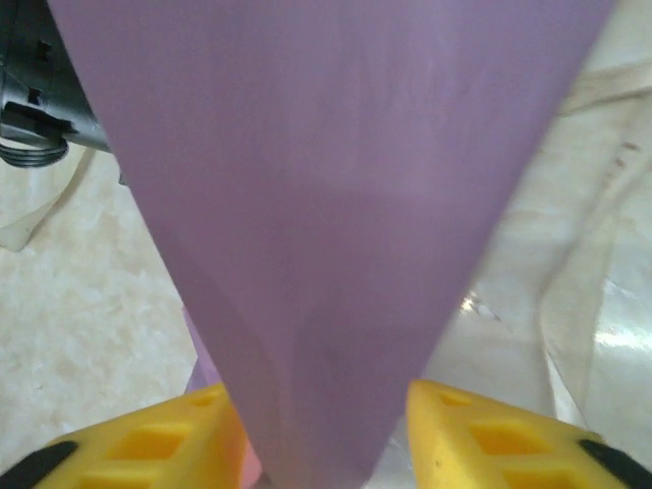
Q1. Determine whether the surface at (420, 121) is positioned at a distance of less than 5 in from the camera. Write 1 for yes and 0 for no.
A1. 0

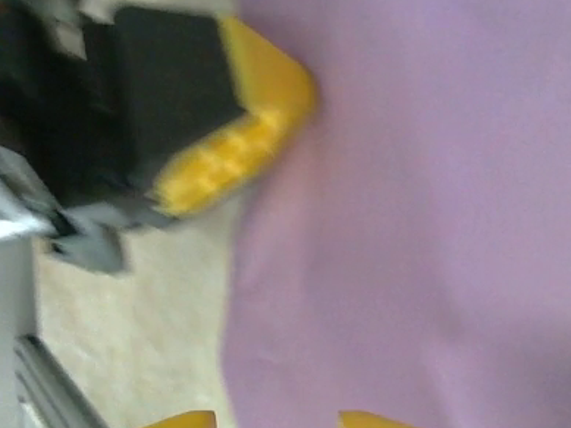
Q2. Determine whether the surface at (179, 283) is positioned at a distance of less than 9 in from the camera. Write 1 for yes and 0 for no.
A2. 0

